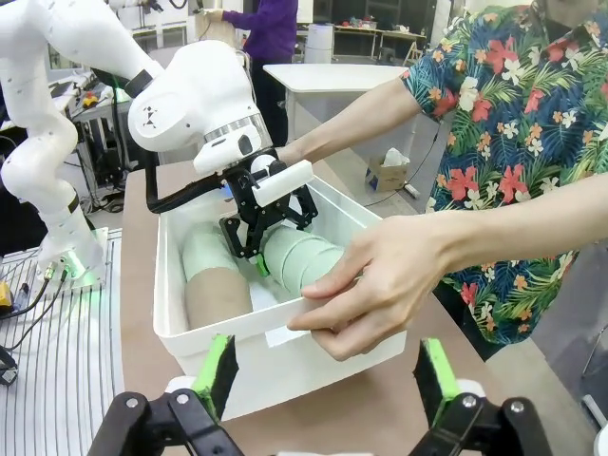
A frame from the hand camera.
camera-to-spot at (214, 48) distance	37.8 centimeters
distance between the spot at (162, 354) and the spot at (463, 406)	53.8 centimeters
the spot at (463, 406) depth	8.6 centimeters
